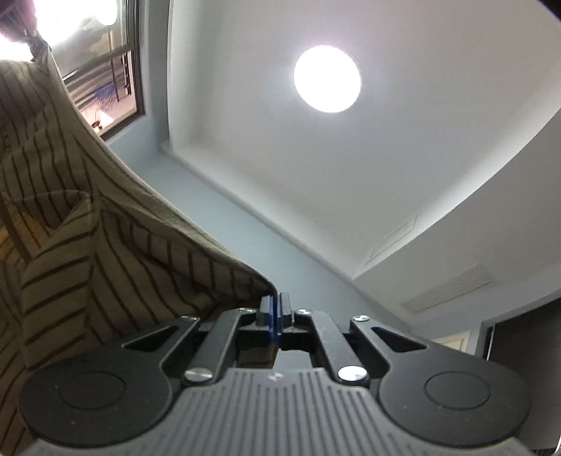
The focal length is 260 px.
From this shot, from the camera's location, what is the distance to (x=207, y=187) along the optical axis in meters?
2.353

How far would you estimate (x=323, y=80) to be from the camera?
1.324 metres

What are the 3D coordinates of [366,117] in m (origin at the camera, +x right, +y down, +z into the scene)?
(0.540, -0.799, 1.390)

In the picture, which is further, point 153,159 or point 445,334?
point 153,159

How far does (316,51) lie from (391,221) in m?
1.318

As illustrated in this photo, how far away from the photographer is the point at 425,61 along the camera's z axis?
0.916m

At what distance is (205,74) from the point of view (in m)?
1.717

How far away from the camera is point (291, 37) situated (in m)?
1.199

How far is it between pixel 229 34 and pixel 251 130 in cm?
82.1

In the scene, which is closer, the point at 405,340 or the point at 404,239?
the point at 405,340

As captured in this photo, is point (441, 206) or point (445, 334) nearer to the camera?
point (441, 206)

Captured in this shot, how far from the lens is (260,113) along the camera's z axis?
179.9cm

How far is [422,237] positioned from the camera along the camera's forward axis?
4.904 feet

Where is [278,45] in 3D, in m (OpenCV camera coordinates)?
(0.009, -1.266, 1.284)

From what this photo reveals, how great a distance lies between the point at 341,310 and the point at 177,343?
2260mm

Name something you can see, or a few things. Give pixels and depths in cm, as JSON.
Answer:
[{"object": "ceiling light", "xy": [328, 79], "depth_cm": 130.2}]

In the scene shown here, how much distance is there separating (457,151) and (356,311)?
5.149ft

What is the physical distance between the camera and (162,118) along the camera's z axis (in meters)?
2.049
